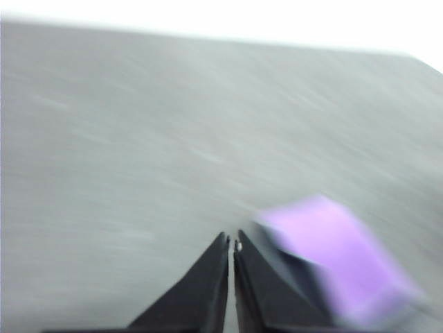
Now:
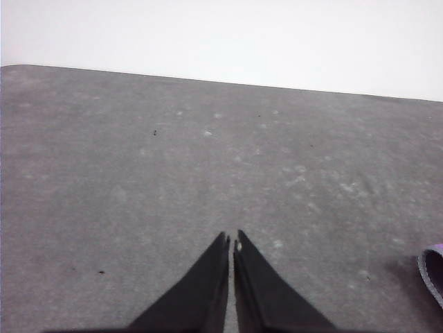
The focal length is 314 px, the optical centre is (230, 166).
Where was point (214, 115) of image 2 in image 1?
[72, 78]
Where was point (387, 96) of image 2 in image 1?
[261, 45]
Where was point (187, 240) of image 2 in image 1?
[39, 250]
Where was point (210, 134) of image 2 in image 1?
[66, 105]
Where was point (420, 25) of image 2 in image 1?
out of view
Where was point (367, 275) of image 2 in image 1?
hidden
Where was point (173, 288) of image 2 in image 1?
on the gripper
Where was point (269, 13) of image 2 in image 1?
out of view
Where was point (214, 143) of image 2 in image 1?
[72, 118]
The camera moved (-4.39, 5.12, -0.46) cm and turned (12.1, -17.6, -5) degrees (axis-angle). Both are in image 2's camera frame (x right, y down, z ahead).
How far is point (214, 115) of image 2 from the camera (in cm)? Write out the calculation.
Same point in image 1: (72, 78)
Lens distortion: small
Corrected for the turn = (72, 78) rotated by (-12.1, 17.6, 5) degrees = (188, 144)
Shift in y = 144 − 115 = 29 px
Pixels from centre = 144 − 166 = -22 px
Depth = (focal length × move down − pixels from centre × move ahead) / shift = (314 × 5.12 − (-22) × (-0.46)) / 29 = (1607.68 − 10.12) / 29 = 1597.56 / 29 = 55.1 cm
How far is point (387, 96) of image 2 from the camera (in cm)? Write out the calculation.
Same point in image 1: (261, 45)
Lens distortion: small
Corrected for the turn = (261, 45) rotated by (-12.1, 17.6, 5) degrees = (368, 117)
Shift in y = 117 − 96 = 21 px
Pixels from centre = 117 − 166 = -49 px
Depth = (focal length × move down − pixels from centre × move ahead) / shift = (314 × 5.12 − (-49) × (-0.46)) / 21 = (1607.68 − 22.54) / 21 = 1585.14 / 21 = 75.5 cm
